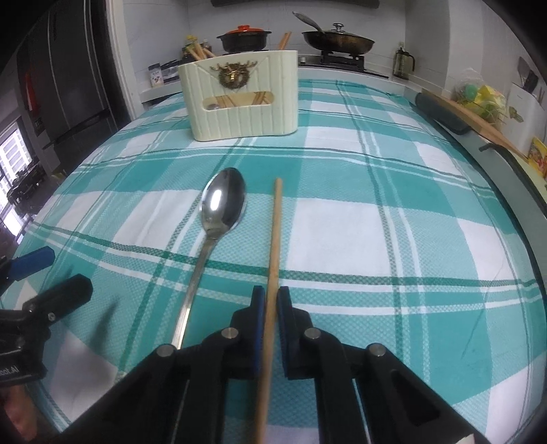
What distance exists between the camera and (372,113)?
34.7cm

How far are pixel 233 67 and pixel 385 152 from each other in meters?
0.224

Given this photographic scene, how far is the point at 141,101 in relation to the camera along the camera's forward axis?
62.7 cm

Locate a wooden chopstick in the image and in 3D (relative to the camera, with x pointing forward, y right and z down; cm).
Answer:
(274, 239), at (15.1, 0.3, 0.2)

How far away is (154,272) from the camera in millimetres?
139

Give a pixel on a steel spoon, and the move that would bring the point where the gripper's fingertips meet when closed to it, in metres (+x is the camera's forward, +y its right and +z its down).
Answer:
(222, 208), offset (0.031, -0.038, -0.058)

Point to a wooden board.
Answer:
(468, 120)

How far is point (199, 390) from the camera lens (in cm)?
4.7

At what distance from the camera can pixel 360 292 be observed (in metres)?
0.123

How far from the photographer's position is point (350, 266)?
0.136 metres

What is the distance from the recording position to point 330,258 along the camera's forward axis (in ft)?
0.465

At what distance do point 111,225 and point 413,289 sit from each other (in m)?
0.281

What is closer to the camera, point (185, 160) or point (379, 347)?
point (379, 347)

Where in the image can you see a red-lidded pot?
(244,38)

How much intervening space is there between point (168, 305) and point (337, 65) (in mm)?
952

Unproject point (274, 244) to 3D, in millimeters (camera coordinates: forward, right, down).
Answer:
(148, 3, 6)

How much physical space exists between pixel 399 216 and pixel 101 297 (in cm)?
26.6

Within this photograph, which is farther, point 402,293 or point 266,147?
point 266,147

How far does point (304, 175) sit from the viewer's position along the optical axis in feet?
0.668

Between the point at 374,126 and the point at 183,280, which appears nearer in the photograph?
the point at 183,280

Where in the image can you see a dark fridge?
[68,68]

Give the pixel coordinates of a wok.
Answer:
(337, 41)

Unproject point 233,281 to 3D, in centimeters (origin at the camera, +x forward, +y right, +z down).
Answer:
(13.4, -2.4, 3.0)
